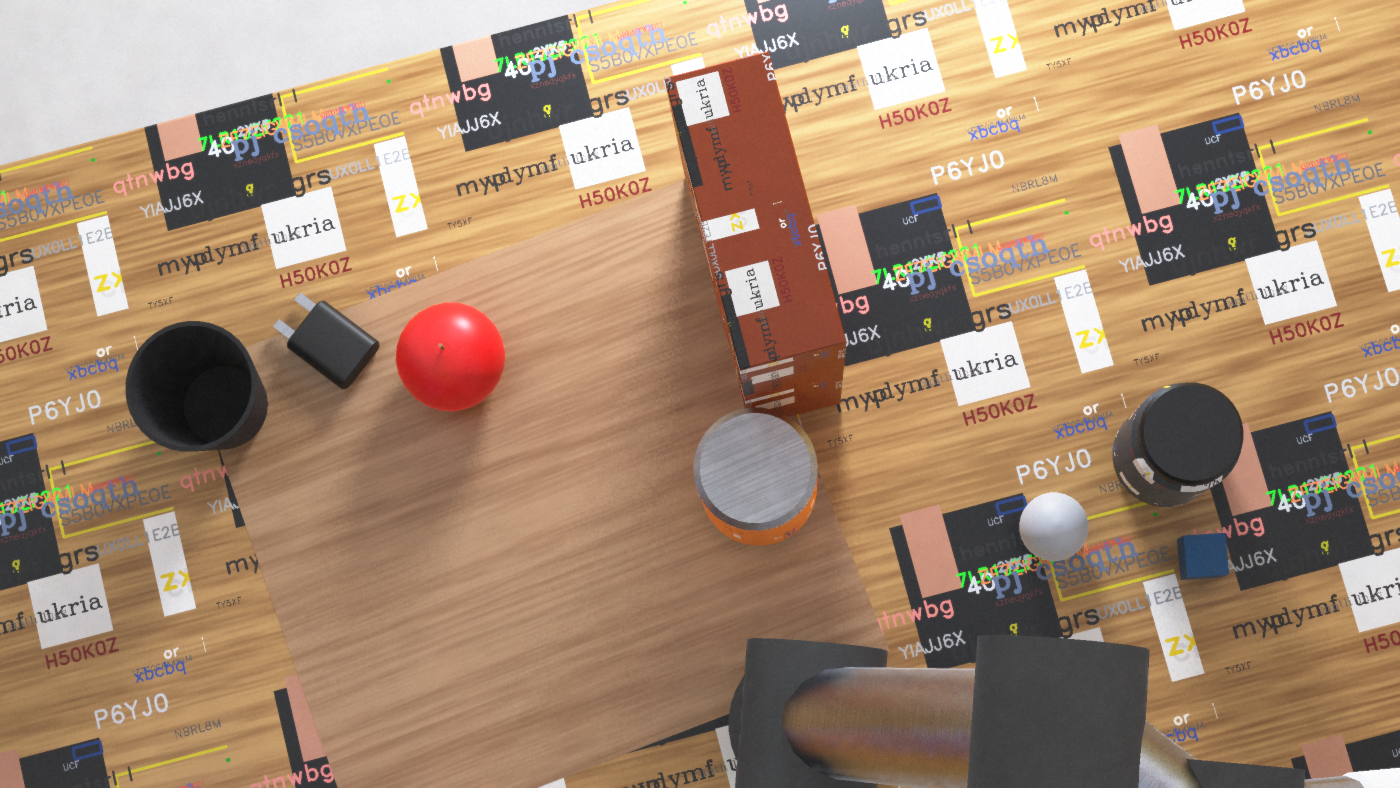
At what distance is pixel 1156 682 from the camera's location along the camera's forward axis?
4.795ft

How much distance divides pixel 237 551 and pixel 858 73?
0.51 meters

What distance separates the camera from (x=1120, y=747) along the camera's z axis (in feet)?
3.34

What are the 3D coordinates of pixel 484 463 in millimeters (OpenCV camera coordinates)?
(-139, 45, 1501)

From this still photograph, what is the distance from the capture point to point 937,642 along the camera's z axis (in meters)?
1.47

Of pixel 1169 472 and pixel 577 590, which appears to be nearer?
pixel 1169 472

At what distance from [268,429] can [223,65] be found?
826 millimetres

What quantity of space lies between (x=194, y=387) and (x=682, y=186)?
1.127 ft

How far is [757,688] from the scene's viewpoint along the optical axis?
49.65 inches

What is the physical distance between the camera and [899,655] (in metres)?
1.47

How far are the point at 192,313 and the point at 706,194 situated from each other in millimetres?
415

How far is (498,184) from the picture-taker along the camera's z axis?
1529mm

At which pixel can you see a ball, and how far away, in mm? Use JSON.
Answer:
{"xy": [1053, 526], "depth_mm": 1437}

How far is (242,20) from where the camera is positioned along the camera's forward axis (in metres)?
2.25

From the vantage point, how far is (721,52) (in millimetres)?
1536

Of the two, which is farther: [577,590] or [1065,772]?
[577,590]

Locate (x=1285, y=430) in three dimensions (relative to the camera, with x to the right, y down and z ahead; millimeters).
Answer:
(373, 23, 1482)

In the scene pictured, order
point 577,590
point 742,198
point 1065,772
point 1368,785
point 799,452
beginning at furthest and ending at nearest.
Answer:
point 577,590
point 799,452
point 742,198
point 1368,785
point 1065,772

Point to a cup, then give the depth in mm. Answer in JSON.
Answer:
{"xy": [195, 389], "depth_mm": 1513}
